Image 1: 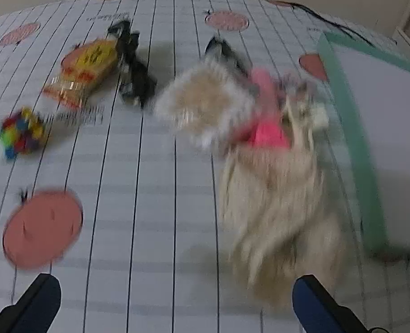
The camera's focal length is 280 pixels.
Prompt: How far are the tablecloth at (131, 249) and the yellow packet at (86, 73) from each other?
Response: about 0.176 m

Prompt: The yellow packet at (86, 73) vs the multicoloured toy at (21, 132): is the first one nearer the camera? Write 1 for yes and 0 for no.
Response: 0

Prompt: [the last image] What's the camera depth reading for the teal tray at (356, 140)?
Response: about 0.240 m

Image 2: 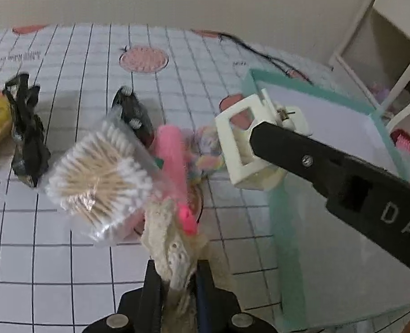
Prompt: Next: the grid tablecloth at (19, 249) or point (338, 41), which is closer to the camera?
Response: the grid tablecloth at (19, 249)

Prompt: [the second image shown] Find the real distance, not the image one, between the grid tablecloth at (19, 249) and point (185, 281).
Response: about 0.141 m

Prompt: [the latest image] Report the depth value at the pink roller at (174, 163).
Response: about 0.214 m

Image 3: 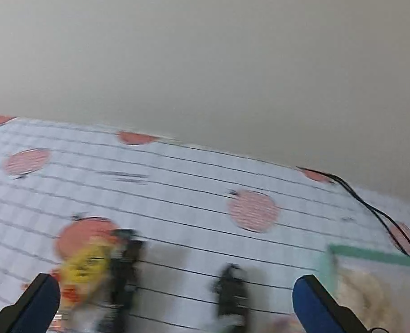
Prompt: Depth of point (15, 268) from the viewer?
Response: about 0.214 m

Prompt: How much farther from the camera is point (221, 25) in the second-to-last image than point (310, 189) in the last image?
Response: 0.123 m

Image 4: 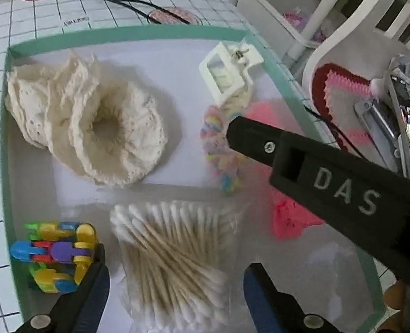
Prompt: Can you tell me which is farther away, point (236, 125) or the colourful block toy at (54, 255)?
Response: point (236, 125)

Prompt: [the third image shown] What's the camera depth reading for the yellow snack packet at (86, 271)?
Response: about 0.208 m

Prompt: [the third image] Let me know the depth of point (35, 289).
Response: about 0.076 m

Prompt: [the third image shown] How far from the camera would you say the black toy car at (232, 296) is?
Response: about 0.210 m

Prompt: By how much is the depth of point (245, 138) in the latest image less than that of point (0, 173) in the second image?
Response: 0.054 m

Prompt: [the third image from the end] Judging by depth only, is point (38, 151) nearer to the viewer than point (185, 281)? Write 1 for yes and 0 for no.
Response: 0

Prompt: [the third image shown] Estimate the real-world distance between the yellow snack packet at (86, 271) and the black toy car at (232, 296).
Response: about 0.127 m

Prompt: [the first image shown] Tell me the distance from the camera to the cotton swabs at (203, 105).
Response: about 0.215 m

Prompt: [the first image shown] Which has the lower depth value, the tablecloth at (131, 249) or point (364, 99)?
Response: the tablecloth at (131, 249)

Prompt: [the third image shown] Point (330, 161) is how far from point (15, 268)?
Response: about 0.532 m

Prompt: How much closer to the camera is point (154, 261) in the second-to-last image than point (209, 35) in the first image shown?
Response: 0.080 m

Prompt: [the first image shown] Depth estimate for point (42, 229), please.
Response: about 0.181 m

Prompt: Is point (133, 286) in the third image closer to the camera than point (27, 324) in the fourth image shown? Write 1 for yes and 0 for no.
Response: 0

